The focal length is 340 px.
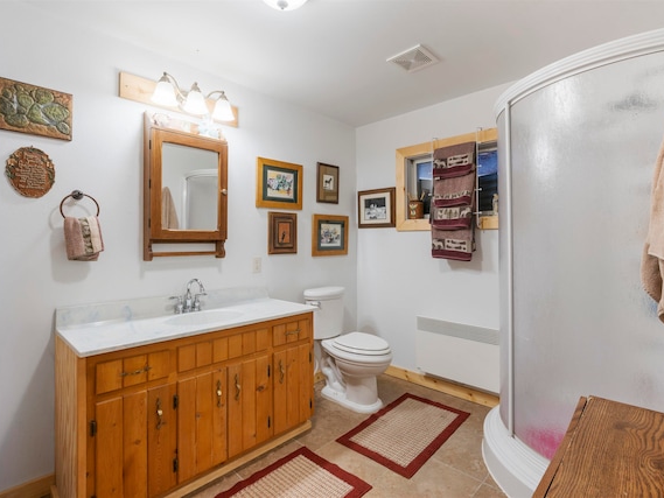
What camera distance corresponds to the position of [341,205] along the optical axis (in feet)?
10.4

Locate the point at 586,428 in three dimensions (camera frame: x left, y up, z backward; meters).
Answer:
(-0.56, -0.39, -0.73)

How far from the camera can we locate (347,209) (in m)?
3.22

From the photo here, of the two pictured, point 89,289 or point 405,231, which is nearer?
point 89,289

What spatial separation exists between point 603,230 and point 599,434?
3.10 ft

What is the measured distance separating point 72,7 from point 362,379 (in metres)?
2.68

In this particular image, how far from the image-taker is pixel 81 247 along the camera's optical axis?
65.9 inches

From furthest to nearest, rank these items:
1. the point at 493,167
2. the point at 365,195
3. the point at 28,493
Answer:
the point at 365,195 → the point at 493,167 → the point at 28,493

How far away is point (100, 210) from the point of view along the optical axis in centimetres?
184

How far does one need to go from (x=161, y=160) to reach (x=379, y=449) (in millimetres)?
2122

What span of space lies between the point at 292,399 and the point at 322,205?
1.62m

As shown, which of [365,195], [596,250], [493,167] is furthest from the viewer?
[365,195]

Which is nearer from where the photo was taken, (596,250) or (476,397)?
(596,250)

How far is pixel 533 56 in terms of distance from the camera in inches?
79.2

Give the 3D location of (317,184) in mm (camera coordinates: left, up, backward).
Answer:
(117, 558, -2945)

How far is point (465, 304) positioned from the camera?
2.58 metres

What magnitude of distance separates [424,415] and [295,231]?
5.47 feet

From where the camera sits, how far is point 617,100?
50.6 inches

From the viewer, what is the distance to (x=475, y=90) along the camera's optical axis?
248cm

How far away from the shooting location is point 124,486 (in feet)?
4.72

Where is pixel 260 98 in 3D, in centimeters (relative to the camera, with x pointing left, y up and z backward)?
(53, 112, -254)

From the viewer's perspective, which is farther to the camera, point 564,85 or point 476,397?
point 476,397

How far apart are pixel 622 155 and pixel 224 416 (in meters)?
2.12
